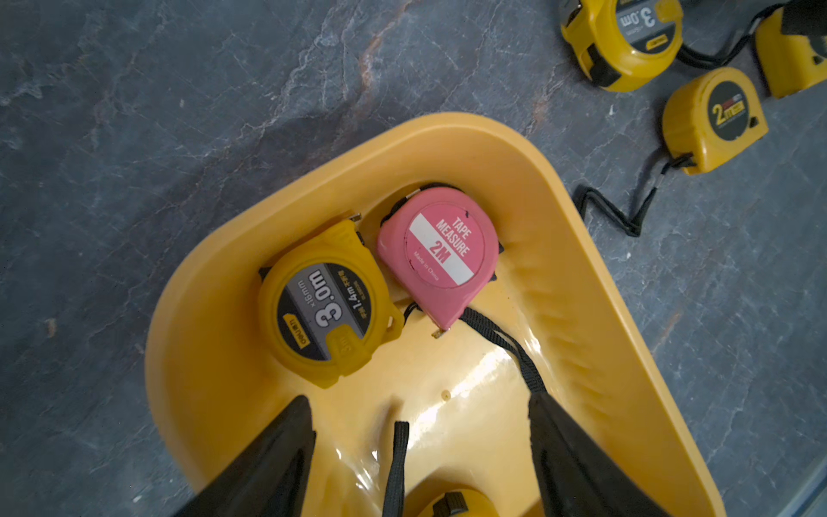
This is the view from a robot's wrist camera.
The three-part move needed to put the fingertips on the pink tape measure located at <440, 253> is 1.2 cm right, 1.9 cm up and 7.0 cm forward.
